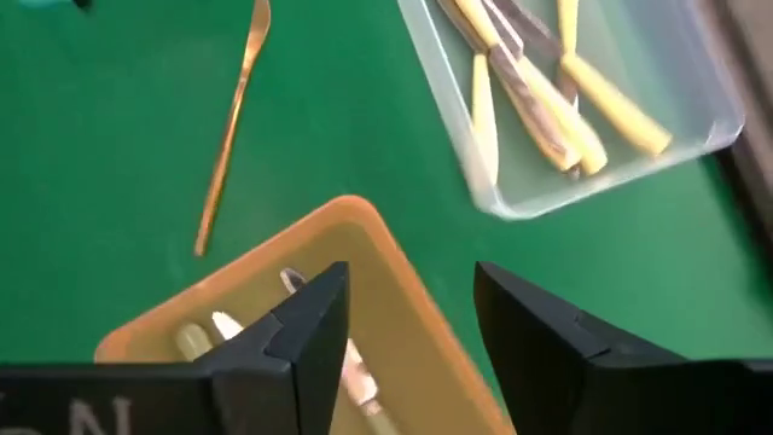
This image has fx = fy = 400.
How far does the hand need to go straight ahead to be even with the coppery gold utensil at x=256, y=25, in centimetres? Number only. 25.6
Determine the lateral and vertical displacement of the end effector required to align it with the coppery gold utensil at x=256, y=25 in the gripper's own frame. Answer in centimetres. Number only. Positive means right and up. [-11.5, 9.0]
